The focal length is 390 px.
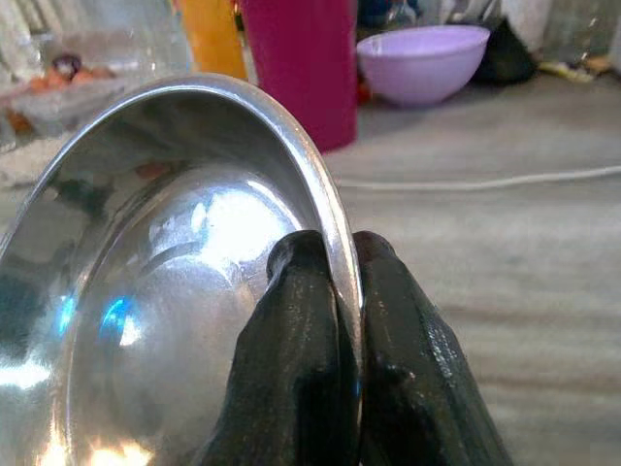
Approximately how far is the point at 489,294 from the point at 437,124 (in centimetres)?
20.3

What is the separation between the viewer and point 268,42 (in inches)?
11.06

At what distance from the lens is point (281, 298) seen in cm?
6.6

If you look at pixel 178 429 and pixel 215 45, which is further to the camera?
pixel 215 45

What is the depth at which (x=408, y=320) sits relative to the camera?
64 millimetres

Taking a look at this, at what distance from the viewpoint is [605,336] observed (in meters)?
0.149

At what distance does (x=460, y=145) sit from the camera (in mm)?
298

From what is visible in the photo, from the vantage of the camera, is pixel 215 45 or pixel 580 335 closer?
pixel 580 335

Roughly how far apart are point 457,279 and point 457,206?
0.063m

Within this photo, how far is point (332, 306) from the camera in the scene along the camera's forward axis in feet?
0.216

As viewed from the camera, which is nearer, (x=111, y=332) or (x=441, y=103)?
(x=111, y=332)

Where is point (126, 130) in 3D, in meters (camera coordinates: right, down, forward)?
(-0.064, -0.034, 0.137)

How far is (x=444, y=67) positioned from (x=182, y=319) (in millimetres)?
330

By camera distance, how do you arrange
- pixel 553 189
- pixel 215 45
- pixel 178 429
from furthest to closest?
pixel 215 45 → pixel 553 189 → pixel 178 429

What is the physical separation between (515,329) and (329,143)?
214mm

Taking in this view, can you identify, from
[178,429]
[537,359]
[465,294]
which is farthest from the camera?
[465,294]

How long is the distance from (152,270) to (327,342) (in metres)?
0.110

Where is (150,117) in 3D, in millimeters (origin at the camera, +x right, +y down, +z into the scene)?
(-53, -36, 131)

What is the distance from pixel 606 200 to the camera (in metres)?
0.216

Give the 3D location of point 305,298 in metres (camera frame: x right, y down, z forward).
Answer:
(-0.001, 0.012, 0.065)

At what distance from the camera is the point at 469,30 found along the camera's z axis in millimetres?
396

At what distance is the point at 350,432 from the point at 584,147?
0.285 metres

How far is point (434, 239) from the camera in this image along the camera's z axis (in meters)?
0.212
